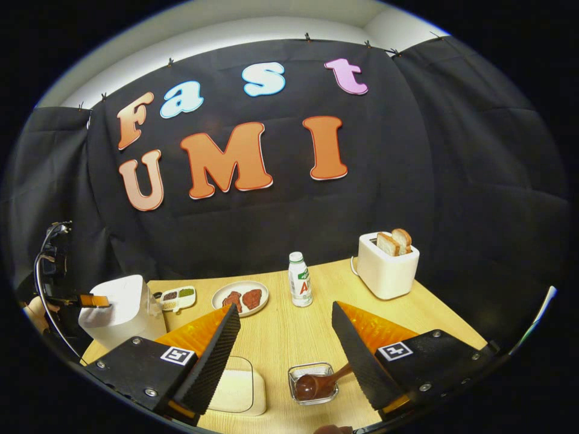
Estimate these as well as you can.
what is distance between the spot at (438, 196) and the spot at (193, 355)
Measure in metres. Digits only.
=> 1.069
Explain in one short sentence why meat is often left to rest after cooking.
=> Resting helps the meat keep its juices when it is cut.
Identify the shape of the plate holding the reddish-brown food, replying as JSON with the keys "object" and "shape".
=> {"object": "plate", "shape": "round"}
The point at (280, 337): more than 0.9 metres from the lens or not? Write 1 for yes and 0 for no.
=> 0
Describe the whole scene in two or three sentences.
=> A light wooden table holds a white toaster with bread in it, a white bottle, a plate of reddish-brown food and a few other items. Behind it hangs a black curtain with large colorful letters reading "Fast UMI". Two gripper fingers with orange parts reach in from the bottom of the view.
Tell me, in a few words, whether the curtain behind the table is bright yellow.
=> No, it's black.
